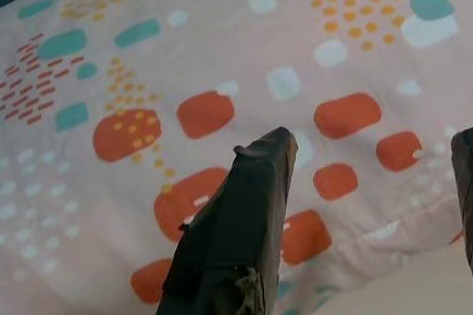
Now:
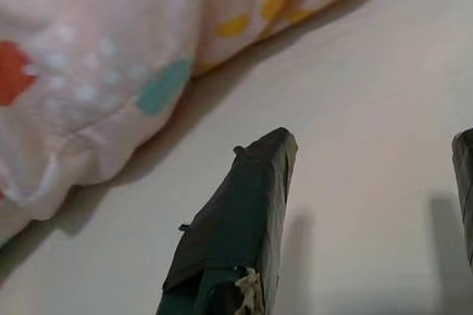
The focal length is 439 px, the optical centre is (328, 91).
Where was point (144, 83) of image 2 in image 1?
hidden
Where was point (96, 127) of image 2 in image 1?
hidden
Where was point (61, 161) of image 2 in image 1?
hidden
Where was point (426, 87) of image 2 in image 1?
[437, 305]
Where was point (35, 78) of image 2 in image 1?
hidden
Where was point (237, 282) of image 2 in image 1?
on the gripper
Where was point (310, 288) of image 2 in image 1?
out of view
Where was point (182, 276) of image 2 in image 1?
on the gripper
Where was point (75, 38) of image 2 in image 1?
hidden
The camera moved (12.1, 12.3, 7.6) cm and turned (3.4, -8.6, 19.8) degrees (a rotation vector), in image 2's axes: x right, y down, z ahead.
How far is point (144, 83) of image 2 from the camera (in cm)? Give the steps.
Match in image 1: hidden, so can't triangulate
Depth by eye ≈ 18.5 cm
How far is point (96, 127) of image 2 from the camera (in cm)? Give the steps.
Match in image 1: hidden, so can't triangulate
Depth by eye ≈ 18.7 cm
